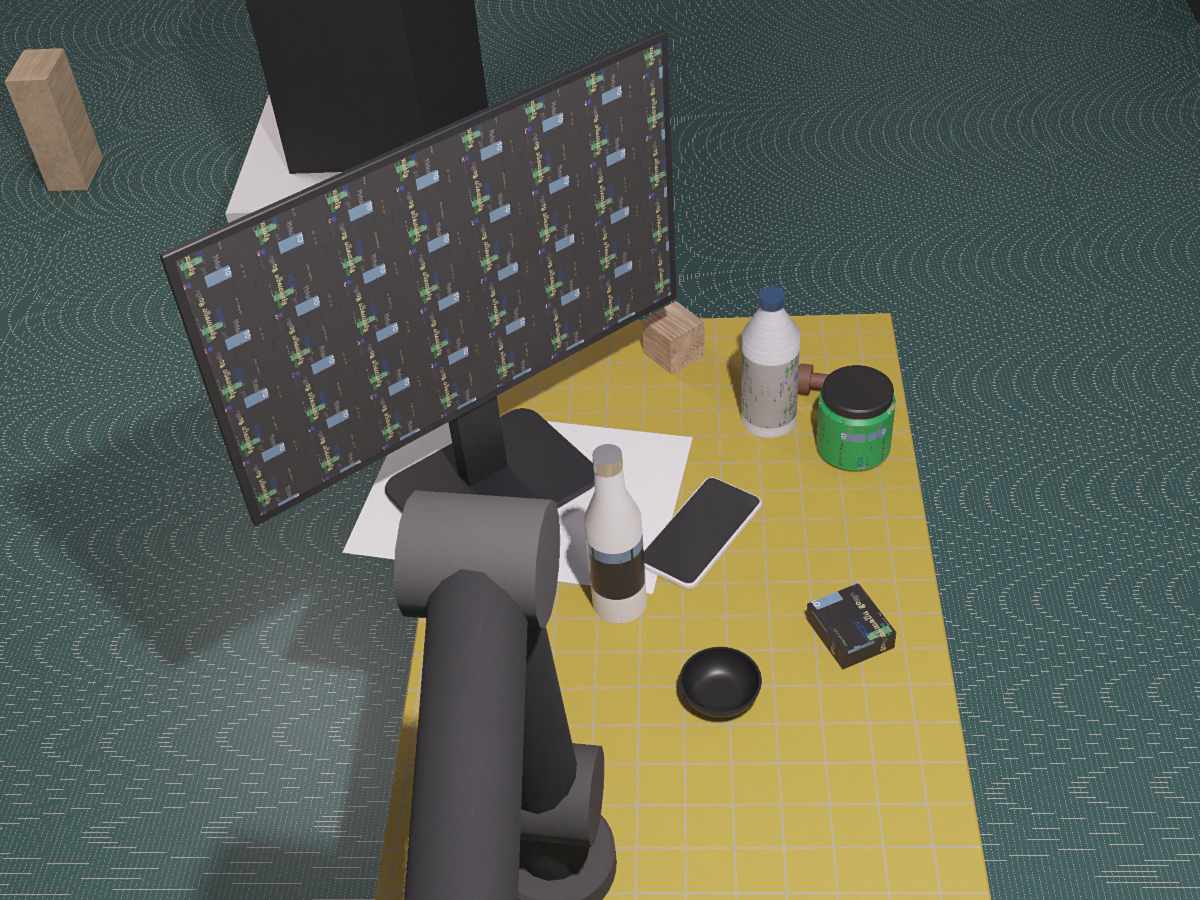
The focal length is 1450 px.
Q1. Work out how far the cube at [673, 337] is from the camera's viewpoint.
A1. 6.0 ft

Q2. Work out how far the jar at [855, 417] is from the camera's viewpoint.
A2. 5.4 ft

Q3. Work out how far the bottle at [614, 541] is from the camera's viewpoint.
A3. 4.9 ft

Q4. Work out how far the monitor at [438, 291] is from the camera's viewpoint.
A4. 4.9 ft

